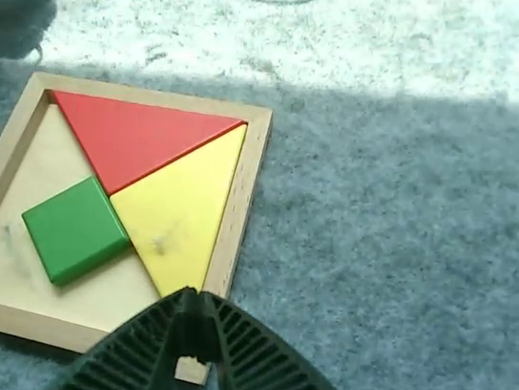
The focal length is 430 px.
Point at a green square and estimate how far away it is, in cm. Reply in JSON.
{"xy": [76, 230], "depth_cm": 17.4}
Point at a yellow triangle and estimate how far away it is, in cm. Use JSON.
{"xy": [170, 211], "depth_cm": 17.6}
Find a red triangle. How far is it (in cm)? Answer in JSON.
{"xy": [130, 140], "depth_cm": 19.2}
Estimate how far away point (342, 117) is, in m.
0.20
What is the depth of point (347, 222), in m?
0.17
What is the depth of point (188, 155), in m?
0.19
